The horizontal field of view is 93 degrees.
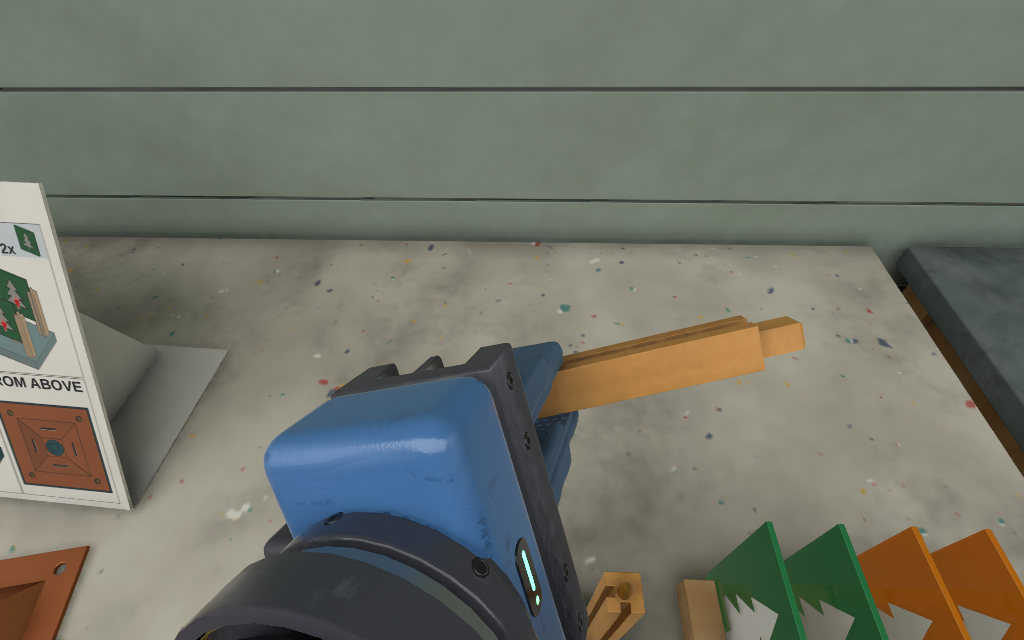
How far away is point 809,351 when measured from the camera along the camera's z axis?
0.575 metres

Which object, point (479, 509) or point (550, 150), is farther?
point (550, 150)

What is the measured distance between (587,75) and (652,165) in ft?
0.474

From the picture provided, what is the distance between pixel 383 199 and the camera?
2.219 feet

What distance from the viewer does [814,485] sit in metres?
0.471

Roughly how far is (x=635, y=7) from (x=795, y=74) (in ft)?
0.636

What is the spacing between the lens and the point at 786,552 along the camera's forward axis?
0.433m

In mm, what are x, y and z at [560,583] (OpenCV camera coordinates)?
(14, 73, 136)

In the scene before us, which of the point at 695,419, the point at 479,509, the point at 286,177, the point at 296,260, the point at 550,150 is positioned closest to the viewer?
the point at 479,509

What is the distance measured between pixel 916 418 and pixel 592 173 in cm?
45.2

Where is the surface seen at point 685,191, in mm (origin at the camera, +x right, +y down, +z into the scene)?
(229, -170, 644)

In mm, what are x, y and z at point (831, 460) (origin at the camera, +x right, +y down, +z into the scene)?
(320, 141, 487)

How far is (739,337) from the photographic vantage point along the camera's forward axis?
7.97 inches

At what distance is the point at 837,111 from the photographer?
1.822ft

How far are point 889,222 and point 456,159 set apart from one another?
0.595 m

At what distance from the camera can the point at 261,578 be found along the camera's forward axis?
8.2 cm

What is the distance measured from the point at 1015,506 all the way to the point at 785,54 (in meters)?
0.492

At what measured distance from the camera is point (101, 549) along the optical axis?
1.461ft

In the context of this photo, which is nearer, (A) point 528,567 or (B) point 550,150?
(A) point 528,567

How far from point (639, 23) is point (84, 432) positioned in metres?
0.655

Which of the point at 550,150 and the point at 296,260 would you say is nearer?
the point at 550,150

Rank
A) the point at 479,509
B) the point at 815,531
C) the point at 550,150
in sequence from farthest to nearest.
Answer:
the point at 550,150
the point at 815,531
the point at 479,509

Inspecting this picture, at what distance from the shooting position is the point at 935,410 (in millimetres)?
522
